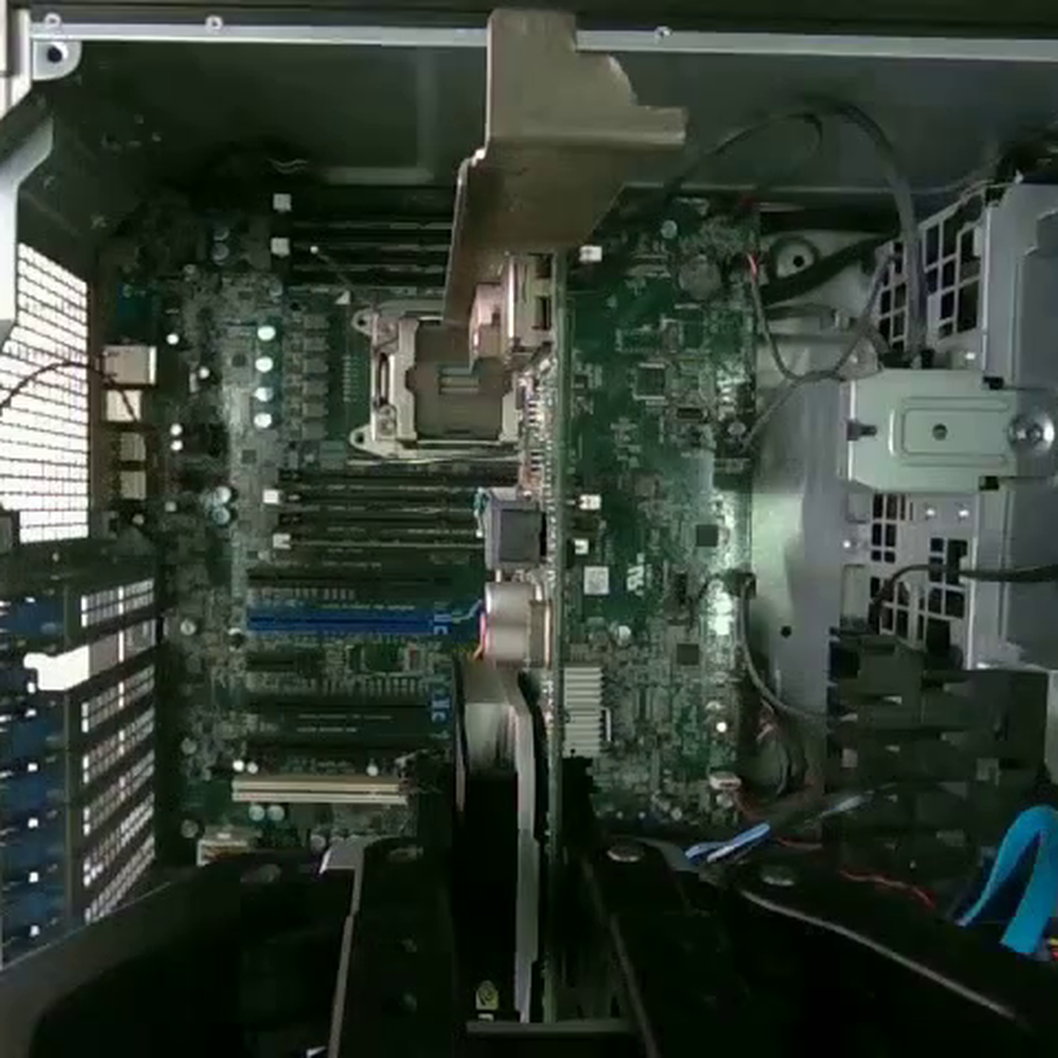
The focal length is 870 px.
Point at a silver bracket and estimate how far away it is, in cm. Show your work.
Pixel: (929, 430)
Opposite edges: (954, 371), (954, 492)
Size in the image = 492 - 371 = 121 px
True size ≈ 4.8 cm
Distance = focal length * true size / size in the image = 870 * 4.8 / 121 = 34.5 cm
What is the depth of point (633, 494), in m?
0.42
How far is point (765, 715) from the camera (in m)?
0.42
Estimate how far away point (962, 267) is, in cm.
35.6
